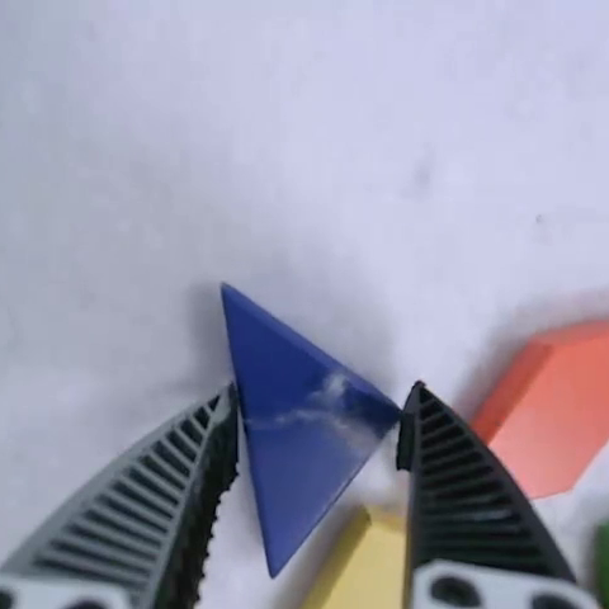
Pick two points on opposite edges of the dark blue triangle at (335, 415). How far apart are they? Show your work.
Real span ≈ 3.1 cm
Opposite edges: (245, 431), (395, 406)
Span in pixels = √((395 − 245)² + (431 − 406)²) = 152 px
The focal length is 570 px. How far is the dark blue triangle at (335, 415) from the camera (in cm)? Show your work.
Distance = focal length × real span ÷ span in pixels = 570 × 3.1 ÷ 152 = 11.6 cm
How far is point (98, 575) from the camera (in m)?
0.08
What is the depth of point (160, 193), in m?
0.12
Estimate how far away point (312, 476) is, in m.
0.12
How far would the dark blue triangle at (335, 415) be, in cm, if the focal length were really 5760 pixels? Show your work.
Distance = focal length × real span ÷ span in pixels = 5760 × 3.1 ÷ 152 = 117.5 cm
